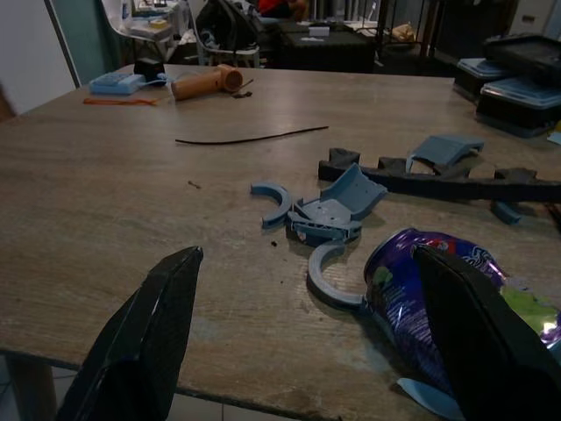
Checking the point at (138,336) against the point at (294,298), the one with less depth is the point at (138,336).
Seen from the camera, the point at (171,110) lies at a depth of 550 mm.
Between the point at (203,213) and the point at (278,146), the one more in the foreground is the point at (203,213).
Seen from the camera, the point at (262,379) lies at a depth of 200 mm.
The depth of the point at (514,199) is 322 mm.
